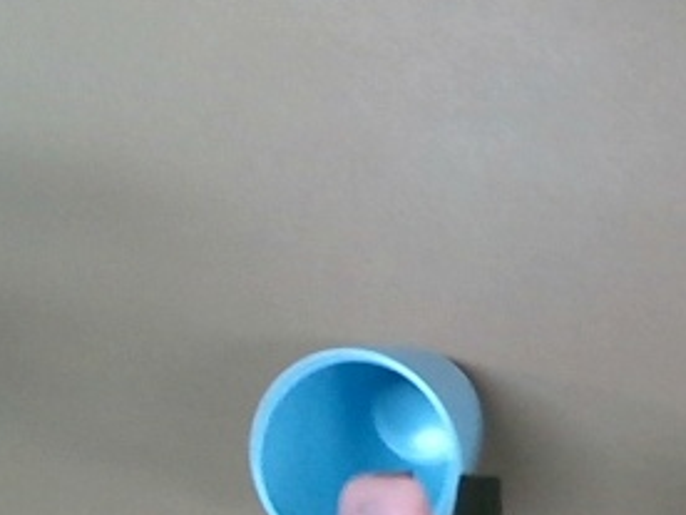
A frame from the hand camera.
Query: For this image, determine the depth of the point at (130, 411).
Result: Around 50.5 centimeters
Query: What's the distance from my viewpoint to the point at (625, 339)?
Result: Around 42.7 centimeters
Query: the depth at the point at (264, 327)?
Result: Around 48.2 centimeters
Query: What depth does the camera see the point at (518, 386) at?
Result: Around 44.3 centimeters
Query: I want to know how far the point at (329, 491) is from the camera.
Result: Around 41.0 centimeters
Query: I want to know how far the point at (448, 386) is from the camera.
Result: Around 39.9 centimeters
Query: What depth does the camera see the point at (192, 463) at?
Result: Around 49.6 centimeters
